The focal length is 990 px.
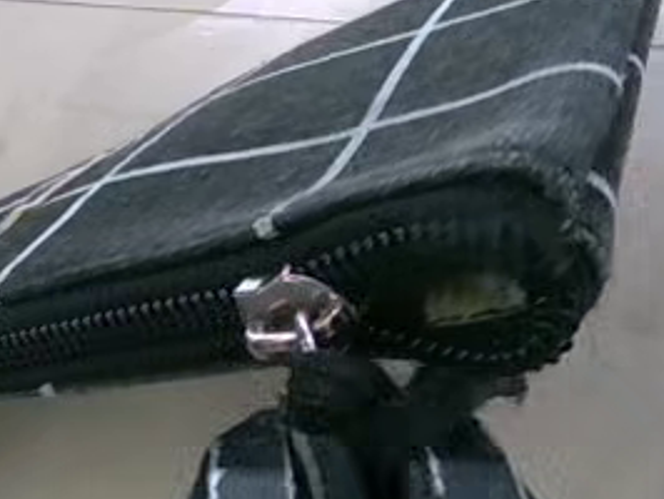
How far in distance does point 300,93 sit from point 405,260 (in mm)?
58

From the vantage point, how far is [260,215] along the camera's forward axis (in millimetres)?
88

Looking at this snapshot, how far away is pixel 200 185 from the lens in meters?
0.111

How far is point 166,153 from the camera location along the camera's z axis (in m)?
0.135

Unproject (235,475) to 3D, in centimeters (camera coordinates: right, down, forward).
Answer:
(-0.7, 1.7, 7.2)

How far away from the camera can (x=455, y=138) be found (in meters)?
0.089

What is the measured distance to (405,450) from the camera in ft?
0.248

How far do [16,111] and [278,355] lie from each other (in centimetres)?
22.4

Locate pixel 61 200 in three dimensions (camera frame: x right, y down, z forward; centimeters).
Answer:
(-3.9, -0.7, 14.0)

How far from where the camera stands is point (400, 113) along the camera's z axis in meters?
0.105

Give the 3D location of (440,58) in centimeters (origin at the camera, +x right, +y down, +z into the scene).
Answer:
(1.3, -2.3, 12.4)

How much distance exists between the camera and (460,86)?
109 millimetres

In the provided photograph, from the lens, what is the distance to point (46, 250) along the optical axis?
113 mm

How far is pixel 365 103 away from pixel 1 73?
213 millimetres

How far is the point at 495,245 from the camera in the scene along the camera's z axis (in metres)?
0.079
